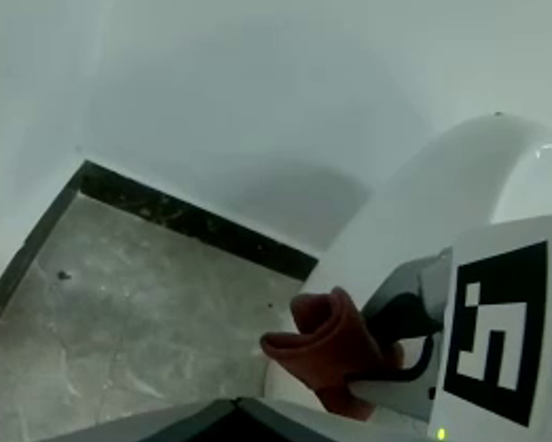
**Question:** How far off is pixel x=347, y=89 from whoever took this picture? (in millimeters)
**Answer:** 581 millimeters.

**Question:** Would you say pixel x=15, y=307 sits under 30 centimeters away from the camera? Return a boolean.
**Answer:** False

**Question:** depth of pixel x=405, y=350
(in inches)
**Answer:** 9.3 inches.

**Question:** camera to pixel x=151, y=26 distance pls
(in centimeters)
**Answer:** 48.2 centimeters.

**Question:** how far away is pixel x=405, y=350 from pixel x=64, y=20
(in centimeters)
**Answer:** 54.2 centimeters.

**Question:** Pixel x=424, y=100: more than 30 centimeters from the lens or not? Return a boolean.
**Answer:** True

